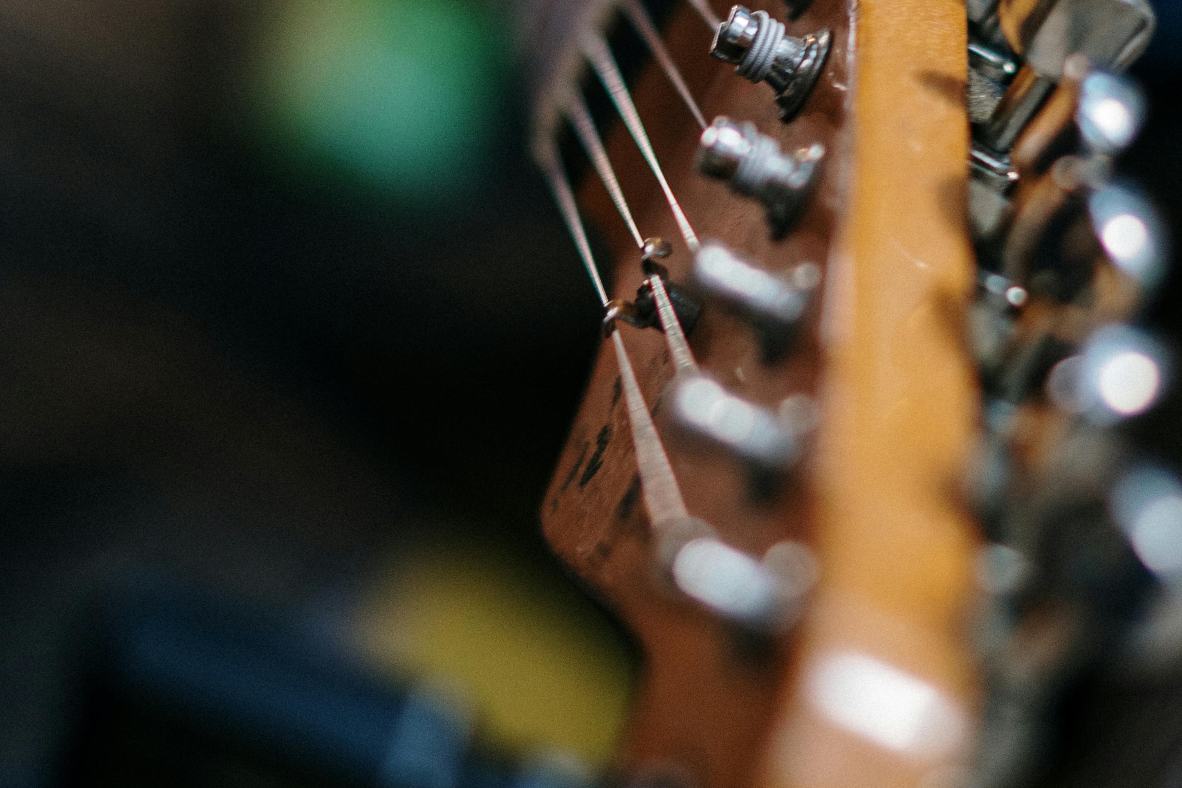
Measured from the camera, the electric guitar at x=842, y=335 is 20.6 centimetres away.
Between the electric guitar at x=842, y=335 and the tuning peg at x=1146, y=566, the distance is 3.8 centimetres.
